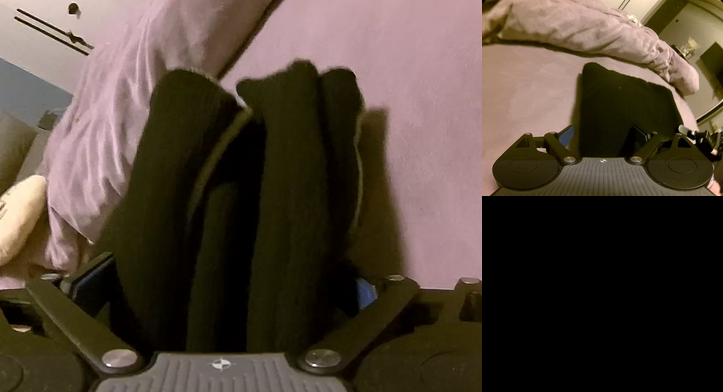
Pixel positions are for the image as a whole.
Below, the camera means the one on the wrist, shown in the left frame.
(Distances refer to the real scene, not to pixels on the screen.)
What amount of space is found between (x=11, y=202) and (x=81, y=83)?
0.421 meters

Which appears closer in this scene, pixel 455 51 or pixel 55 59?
pixel 455 51

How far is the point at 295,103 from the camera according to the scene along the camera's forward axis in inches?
5.58

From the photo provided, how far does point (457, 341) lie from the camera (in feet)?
0.186

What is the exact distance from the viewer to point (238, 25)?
0.384 meters

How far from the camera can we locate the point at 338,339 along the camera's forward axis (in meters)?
0.065

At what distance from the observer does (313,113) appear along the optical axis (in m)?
0.139

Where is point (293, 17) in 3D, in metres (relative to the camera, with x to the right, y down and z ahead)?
(0.057, -0.184, 0.322)

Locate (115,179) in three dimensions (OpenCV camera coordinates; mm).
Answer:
(-194, -24, 511)

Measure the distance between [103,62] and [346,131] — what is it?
0.856 metres

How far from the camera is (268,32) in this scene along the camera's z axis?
36.2 centimetres

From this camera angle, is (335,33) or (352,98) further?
(335,33)

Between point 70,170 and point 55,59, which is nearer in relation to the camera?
point 70,170

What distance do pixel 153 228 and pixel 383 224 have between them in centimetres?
10.8

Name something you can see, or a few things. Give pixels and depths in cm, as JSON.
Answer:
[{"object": "cream plush toy", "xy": [9, 220], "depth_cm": 62.4}]

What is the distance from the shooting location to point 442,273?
120mm

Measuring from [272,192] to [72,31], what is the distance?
2.376m

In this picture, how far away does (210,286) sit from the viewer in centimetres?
12.0
